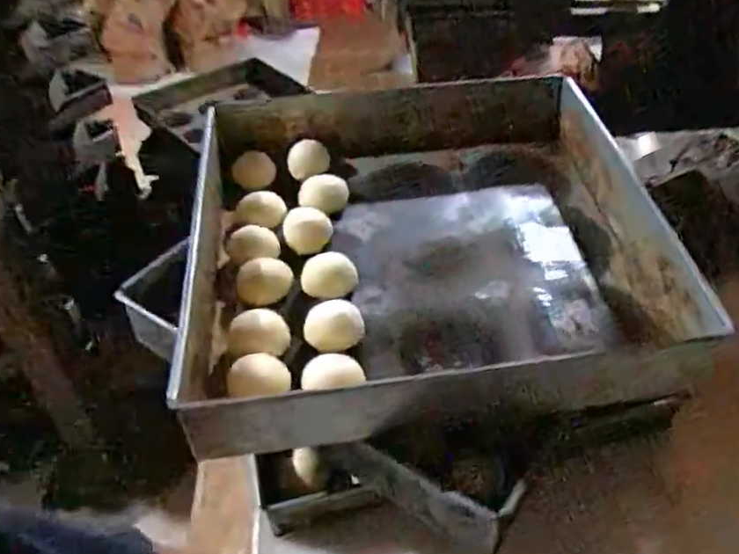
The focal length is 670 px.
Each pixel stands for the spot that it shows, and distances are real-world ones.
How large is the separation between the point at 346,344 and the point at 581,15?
1259 millimetres

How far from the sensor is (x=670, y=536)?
629 mm

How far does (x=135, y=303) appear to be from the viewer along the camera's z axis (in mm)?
635

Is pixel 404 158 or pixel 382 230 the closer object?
pixel 382 230

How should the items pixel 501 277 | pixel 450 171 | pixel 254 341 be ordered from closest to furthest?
pixel 254 341, pixel 501 277, pixel 450 171

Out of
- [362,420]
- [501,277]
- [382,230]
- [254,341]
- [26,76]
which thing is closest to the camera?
[362,420]

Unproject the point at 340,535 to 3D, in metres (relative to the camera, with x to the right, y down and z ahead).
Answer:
(-0.024, 0.222, 0.585)

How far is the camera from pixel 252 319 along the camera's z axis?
0.57 metres

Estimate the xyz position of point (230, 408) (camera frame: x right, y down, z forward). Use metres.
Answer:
(-0.093, 0.088, 0.464)

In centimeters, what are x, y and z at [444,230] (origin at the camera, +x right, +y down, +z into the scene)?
(7.8, -4.8, 69.0)

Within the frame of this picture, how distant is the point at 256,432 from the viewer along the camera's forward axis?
480mm

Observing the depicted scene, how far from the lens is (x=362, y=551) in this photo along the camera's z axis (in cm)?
57.7

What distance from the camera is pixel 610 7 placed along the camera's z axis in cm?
148.2

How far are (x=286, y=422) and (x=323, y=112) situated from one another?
0.43 m

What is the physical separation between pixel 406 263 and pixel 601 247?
193 mm

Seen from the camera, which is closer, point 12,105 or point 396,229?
point 396,229

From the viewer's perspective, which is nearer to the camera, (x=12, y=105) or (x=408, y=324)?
(x=408, y=324)

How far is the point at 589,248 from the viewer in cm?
65.4

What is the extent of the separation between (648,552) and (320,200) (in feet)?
1.54

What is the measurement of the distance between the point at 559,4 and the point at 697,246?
3.368 ft

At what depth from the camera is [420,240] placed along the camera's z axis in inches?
26.94

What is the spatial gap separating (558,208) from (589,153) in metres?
0.08

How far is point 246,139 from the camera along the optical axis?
2.752ft
